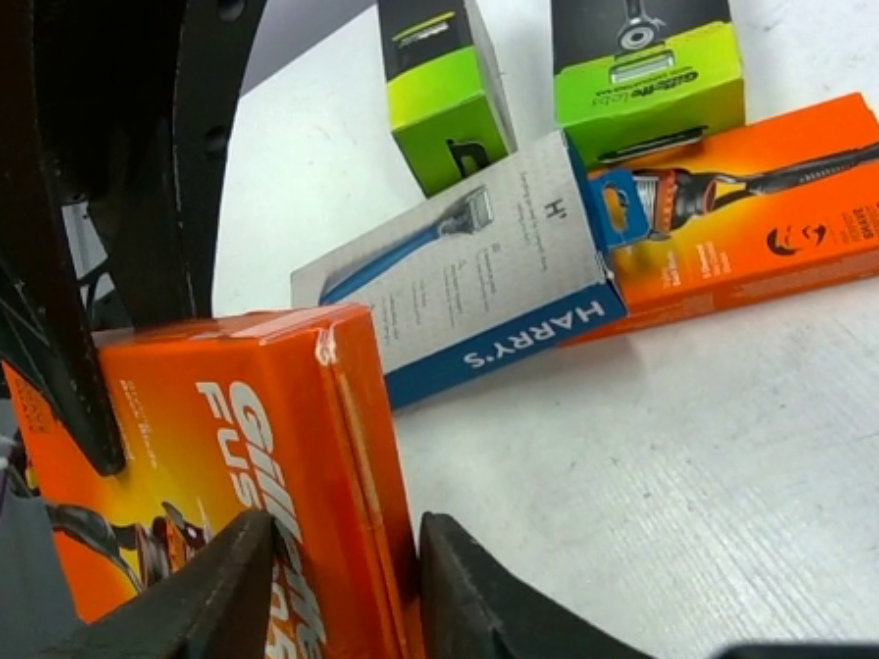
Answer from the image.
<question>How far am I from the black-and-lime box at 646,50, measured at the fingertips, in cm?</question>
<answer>Something like 40.0 cm.</answer>
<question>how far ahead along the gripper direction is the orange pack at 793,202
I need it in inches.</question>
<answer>Approx. 9.6 in.</answer>
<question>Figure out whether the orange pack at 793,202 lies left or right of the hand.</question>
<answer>Looks like right.</answer>
